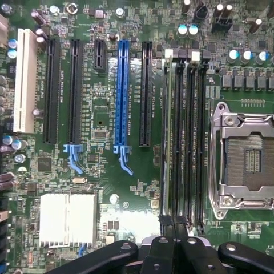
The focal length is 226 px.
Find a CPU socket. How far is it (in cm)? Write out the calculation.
Pixel: (252, 157)
Edges: (254, 208), (255, 114)
Apparent span = sqrt((255 - 254)^2 + (208 - 114)^2) = 94 px
Real span: about 8.3 cm
Depth = focal length * real span / apparent span = 226 * 8.3 / 94 = 20.0 cm
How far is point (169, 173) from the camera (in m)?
0.196
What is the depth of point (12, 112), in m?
0.195
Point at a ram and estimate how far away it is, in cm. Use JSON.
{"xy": [166, 137], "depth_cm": 19.7}
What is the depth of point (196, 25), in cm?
20.2
